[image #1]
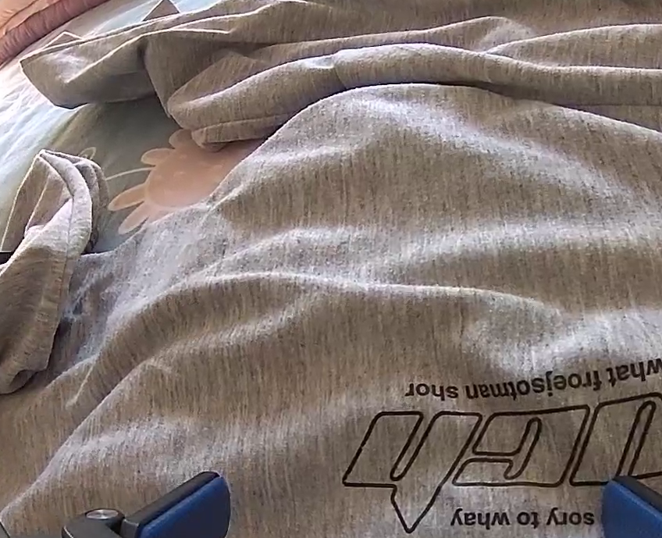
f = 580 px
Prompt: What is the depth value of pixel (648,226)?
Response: Approx. 17.5 centimeters.

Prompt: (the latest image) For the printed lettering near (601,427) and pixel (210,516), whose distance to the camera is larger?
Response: The printed lettering near (601,427).

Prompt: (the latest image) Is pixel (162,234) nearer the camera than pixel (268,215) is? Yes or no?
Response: No.

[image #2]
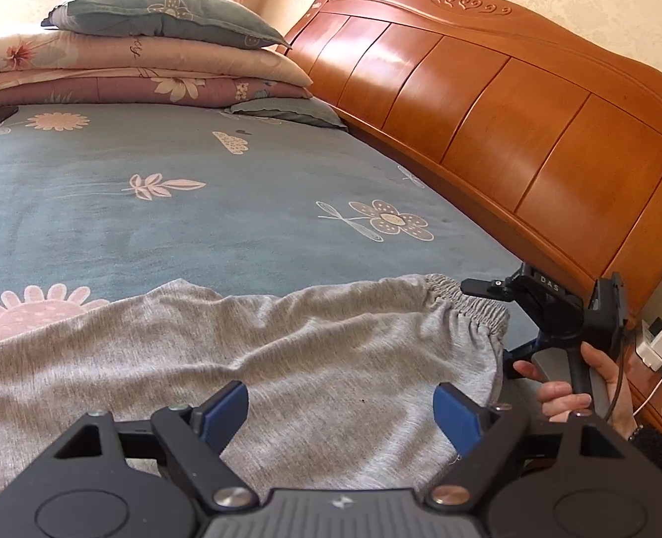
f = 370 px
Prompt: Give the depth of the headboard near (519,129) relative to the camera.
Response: Approx. 78.8 centimeters.

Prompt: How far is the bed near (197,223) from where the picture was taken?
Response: Approx. 44.1 centimeters.

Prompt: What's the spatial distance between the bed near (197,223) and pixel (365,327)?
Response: Approx. 24.8 centimeters.

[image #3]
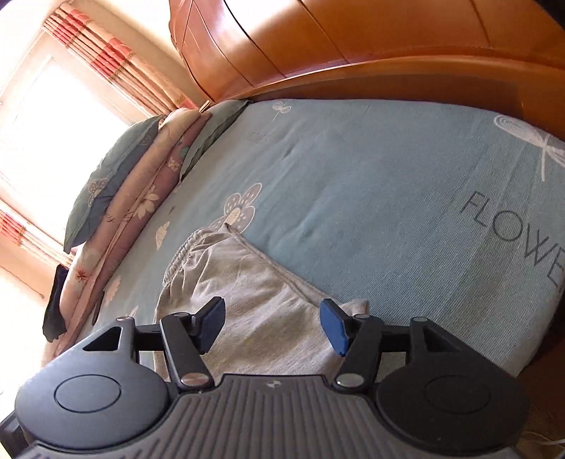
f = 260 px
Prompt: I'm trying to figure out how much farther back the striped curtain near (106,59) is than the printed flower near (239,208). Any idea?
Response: Approx. 110.6 centimeters.

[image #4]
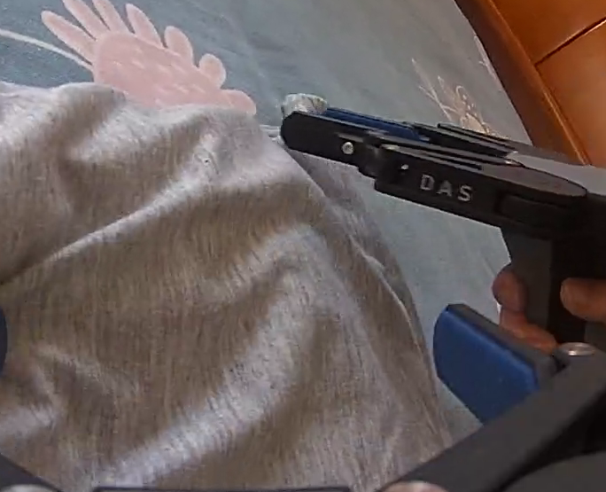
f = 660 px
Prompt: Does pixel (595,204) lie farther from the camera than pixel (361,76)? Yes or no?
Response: No.

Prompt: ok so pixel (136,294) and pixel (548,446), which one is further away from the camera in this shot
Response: Pixel (136,294).

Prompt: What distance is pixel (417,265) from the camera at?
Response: Approx. 44.4 centimeters.

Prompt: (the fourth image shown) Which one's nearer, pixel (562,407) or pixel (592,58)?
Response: Pixel (562,407).

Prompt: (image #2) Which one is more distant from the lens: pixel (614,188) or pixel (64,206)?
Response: Pixel (614,188).

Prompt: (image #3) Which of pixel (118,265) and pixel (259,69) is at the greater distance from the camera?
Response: Pixel (118,265).

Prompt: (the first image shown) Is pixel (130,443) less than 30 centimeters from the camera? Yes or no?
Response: Yes.

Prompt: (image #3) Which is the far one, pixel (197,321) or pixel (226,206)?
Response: Pixel (226,206).

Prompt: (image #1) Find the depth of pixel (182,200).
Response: Approx. 32.8 centimeters.

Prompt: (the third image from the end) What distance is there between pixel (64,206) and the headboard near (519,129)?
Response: Approx. 93.5 centimeters.

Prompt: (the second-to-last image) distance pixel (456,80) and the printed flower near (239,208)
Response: Approx. 38.1 centimeters.

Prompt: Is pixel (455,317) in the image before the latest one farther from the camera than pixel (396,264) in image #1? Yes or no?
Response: No.

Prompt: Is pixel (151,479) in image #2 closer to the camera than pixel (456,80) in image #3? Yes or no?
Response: Yes.

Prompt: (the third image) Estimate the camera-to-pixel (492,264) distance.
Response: Approx. 13.6 centimeters.

